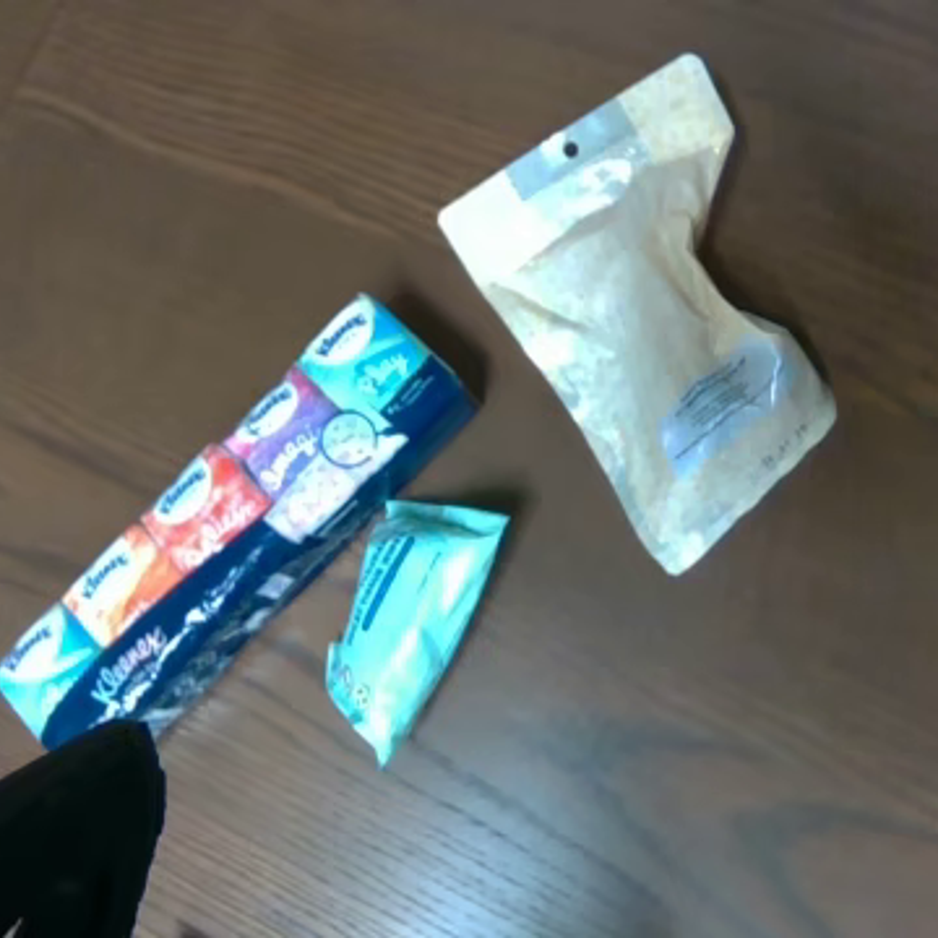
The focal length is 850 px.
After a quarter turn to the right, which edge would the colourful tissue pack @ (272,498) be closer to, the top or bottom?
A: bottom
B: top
B
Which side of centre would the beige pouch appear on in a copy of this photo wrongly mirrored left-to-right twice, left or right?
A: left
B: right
B
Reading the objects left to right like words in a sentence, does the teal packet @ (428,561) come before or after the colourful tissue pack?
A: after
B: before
A
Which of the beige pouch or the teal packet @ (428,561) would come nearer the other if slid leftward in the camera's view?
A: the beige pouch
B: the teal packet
A
